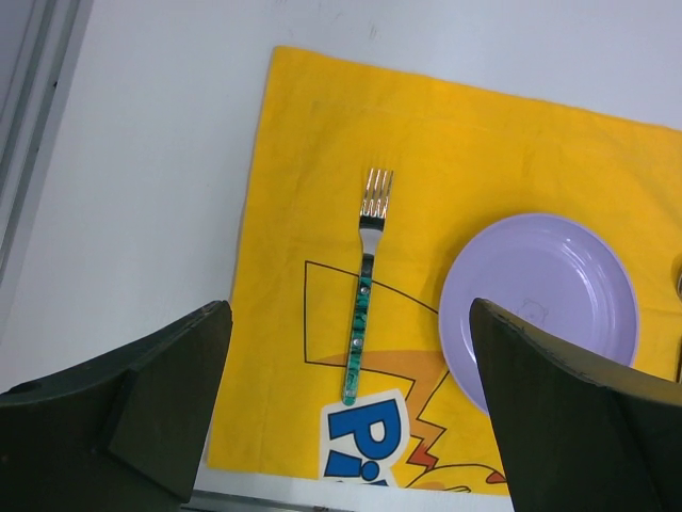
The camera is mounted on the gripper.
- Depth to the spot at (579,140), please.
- around 42.3 cm
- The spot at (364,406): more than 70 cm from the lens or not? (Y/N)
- N
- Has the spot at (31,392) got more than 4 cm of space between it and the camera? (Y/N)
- Y
